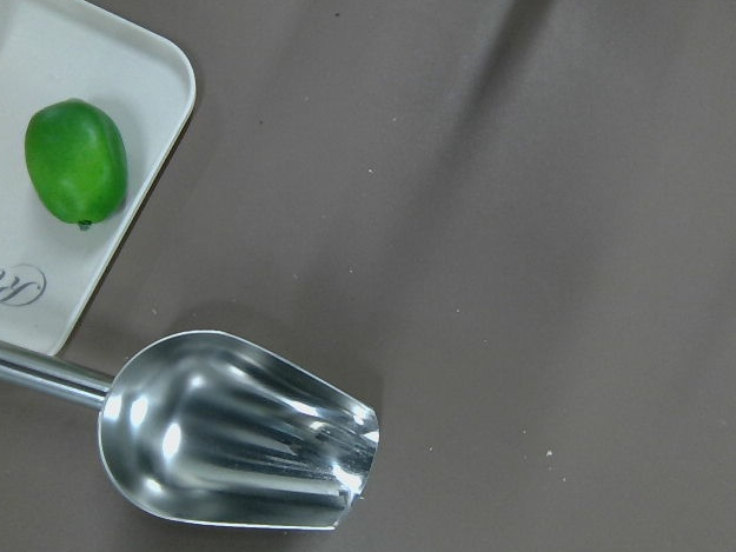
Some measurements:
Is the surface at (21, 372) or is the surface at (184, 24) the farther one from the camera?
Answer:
the surface at (184, 24)
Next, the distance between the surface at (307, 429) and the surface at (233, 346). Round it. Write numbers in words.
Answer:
six centimetres
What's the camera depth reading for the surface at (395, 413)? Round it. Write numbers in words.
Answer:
thirty-two centimetres
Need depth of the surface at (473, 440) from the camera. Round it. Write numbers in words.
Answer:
thirty-two centimetres
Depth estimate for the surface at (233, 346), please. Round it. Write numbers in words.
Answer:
twenty-nine centimetres
